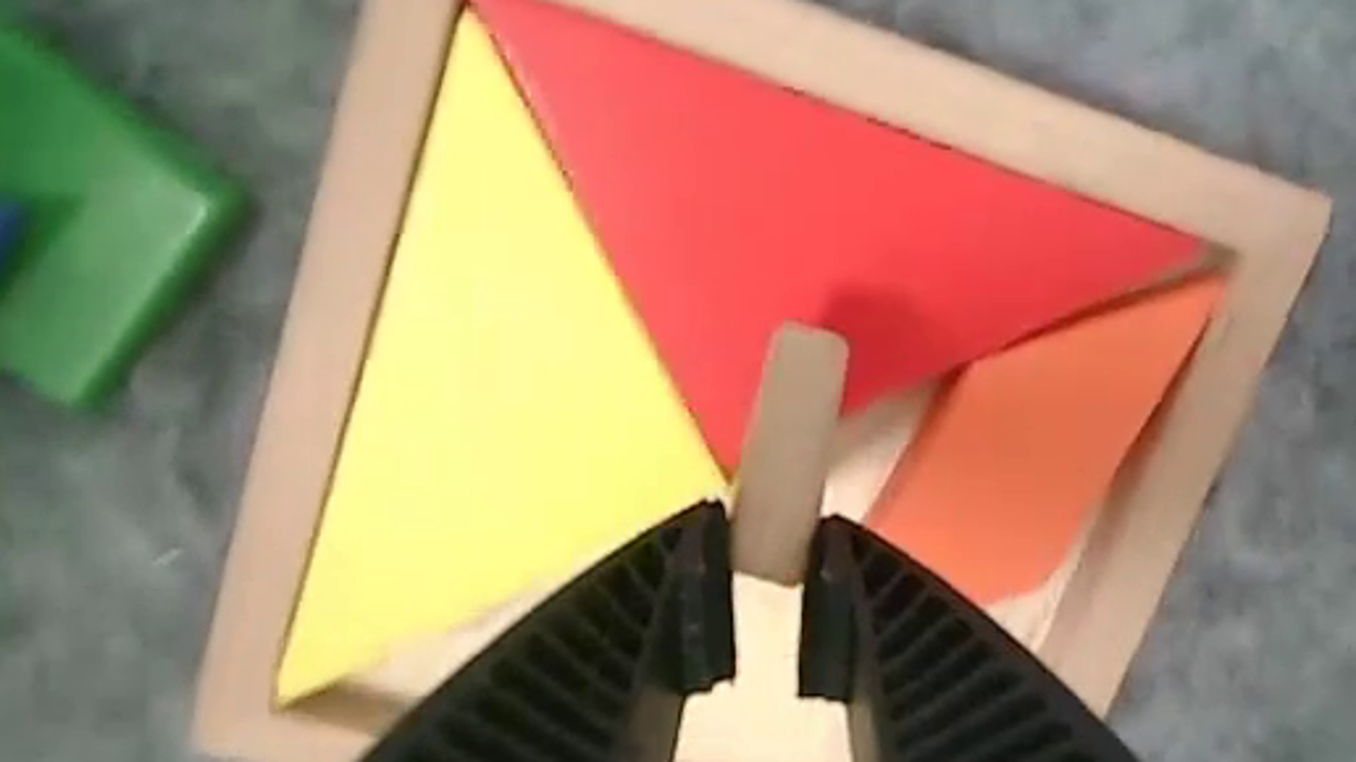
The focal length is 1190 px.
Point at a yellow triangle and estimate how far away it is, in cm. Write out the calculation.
Pixel: (524, 437)
Edge pixels: (368, 355), (705, 448)
Size in the image = sqrt((705 - 368)^2 + (448 - 355)^2) = 350 px
Physical size: about 4.7 cm
Distance from the camera = focal length * physical size / size in the image = 1190 * 4.7 / 350 = 16.0 cm
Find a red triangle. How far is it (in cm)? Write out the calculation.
Pixel: (752, 208)
Edge pixels: (712, 451), (839, 109)
Size in the image = sqrt((839 - 712)^2 + (451 - 109)^2) = 365 px
Physical size: about 4.9 cm
Distance from the camera = focal length * physical size / size in the image = 1190 * 4.9 / 365 = 16.0 cm
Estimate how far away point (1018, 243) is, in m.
0.160
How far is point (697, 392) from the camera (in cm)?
16.1
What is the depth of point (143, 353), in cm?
16.3
